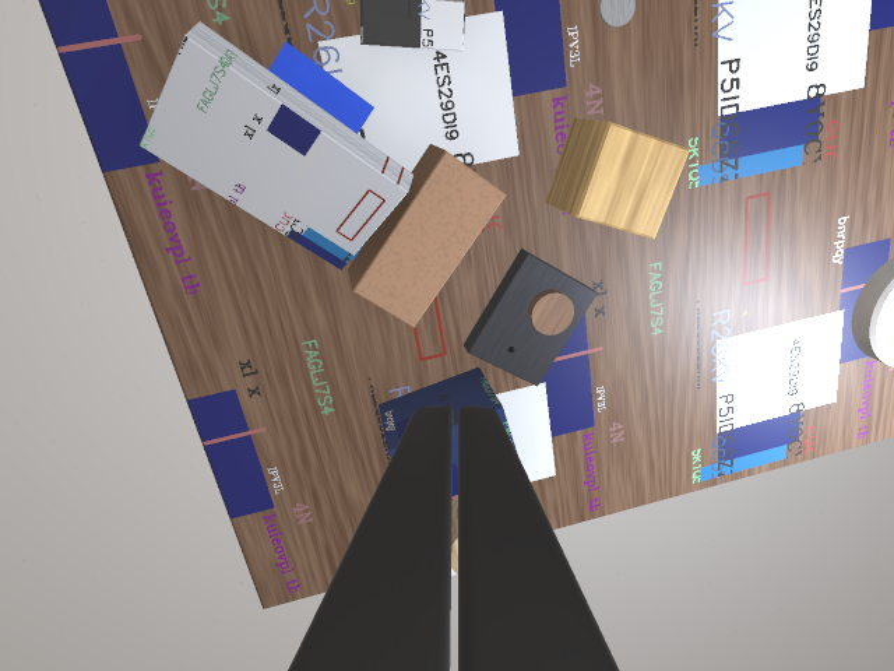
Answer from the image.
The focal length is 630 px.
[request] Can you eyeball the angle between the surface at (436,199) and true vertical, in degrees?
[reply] 90
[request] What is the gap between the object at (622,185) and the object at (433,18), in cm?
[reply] 7.9
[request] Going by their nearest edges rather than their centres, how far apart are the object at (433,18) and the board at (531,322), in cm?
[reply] 12.3
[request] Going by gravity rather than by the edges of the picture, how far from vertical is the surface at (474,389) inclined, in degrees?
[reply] 0
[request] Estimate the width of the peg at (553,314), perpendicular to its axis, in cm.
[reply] 2.9
